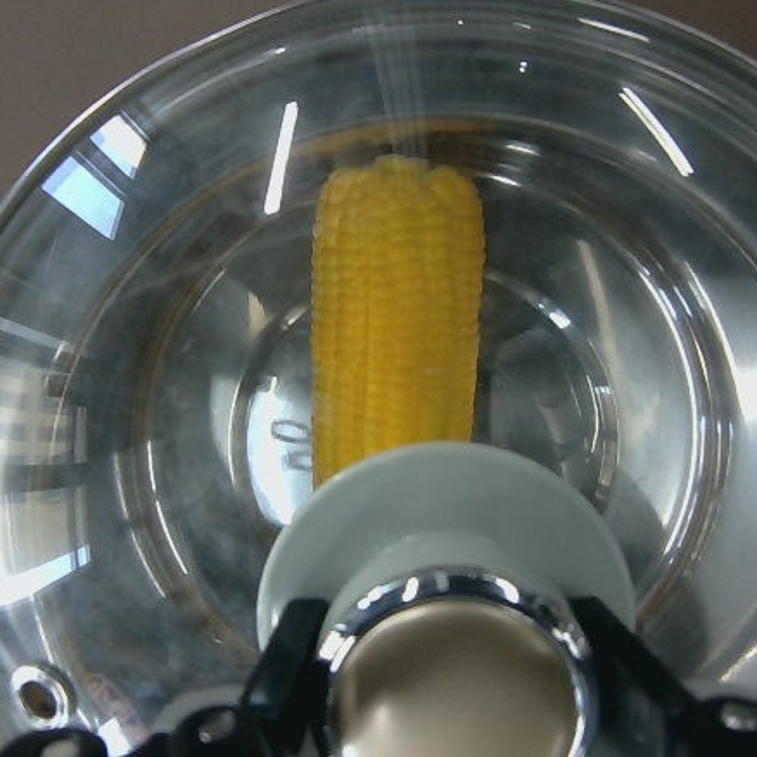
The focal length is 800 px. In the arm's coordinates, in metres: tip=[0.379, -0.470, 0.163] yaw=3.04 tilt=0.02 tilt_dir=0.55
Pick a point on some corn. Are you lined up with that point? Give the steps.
Corn: at (396, 325)
Where the gripper would land: (442, 637)
Offset right in the picture ≈ -0.008 m
Offset up in the picture ≈ 0.057 m
Picture right, in the arm's axes = (cos(yaw), sin(yaw)) = (cos(3.04), sin(3.04)) = (-0.995, 0.101)
Picture up, in the arm's axes = (-sin(yaw), cos(yaw)) = (-0.101, -0.995)
Move = offset right · picture right + offset up · picture up = -0.008 · (-0.995, 0.101) + 0.057 · (-0.101, -0.995) = (0.002, -0.058) m
Goal = tip + move = (0.379, -0.470) + (0.002, -0.058) = (0.381, -0.528) m
Distance to move = √(0.002² + (-0.058)²) = 0.058 m
Lined up (within 0.02 m)? 0.058 ≥ 0.02, so no
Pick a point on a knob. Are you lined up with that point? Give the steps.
Knob: at (451, 674)
Where the gripper would land: (442, 637)
Offset right in the picture ≈ 0.000 m
Offset up in the picture ≈ 0.008 m (as if seen from straight overhead; perspective puts the point's pixel below the landing spot)
Picture right, in the arm's axes = (cos(yaw), sin(yaw)) = (cos(3.04), sin(3.04)) = (-0.995, 0.101)
Picture up, in the arm's axes = (-sin(yaw), cos(yaw)) = (-0.101, -0.995)
Move = offset right · picture right + offset up · picture up = 0.000 · (-0.995, 0.101) + 0.008 · (-0.101, -0.995) = (-0.001, -0.008) m
Goal = tip + move = (0.379, -0.470) + (-0.001, -0.008) = (0.378, -0.478) m
Distance to move = √((-0.001)² + (-0.008)²) = 0.008 m
Lined up (within 0.02 m)? 0.008 < 0.02, so yes
